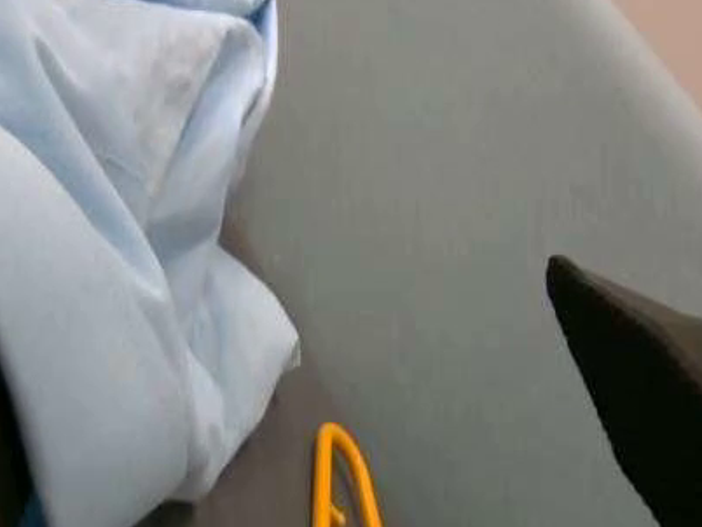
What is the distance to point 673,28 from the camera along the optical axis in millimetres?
623

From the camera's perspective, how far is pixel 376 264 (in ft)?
1.789

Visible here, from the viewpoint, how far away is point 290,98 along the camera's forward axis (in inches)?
22.87

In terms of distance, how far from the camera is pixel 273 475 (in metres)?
0.318

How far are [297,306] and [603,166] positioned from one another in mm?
282

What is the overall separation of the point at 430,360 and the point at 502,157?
14.9 cm

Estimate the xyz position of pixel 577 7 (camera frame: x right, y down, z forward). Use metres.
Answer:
(0.194, -0.167, 0.529)

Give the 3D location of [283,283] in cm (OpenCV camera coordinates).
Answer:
(-6.8, 1.5, 56.4)

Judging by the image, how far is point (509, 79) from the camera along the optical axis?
533mm

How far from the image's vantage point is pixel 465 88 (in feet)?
1.775

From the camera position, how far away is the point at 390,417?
529 mm

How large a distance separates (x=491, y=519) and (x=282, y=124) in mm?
340

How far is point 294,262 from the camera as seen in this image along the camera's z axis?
56.4 centimetres

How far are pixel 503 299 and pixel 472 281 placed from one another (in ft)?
0.093
